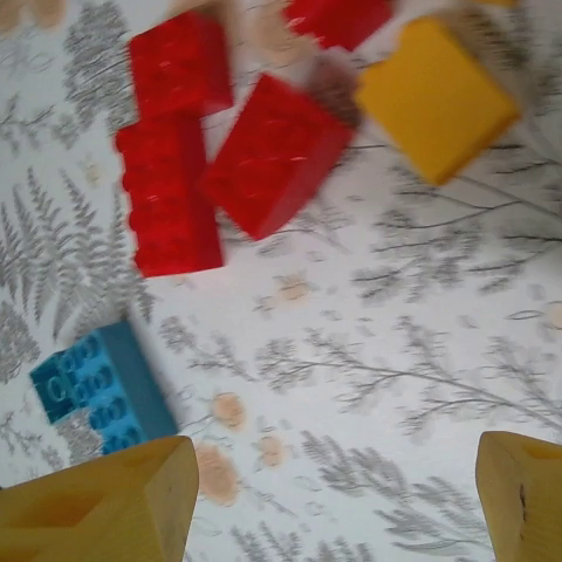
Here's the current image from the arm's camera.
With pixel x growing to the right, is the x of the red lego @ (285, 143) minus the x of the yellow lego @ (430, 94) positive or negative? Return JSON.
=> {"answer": "negative"}
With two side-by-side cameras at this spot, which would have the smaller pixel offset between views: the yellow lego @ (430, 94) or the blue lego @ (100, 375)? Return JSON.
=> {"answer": "the blue lego"}
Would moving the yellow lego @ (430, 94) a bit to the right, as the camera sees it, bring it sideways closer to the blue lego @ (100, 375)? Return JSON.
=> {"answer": "no"}
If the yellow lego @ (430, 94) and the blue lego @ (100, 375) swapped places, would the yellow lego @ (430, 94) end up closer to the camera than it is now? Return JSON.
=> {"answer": "no"}
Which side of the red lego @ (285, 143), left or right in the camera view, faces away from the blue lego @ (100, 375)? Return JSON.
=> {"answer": "right"}
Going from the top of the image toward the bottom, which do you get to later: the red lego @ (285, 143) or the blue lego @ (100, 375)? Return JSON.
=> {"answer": "the blue lego"}
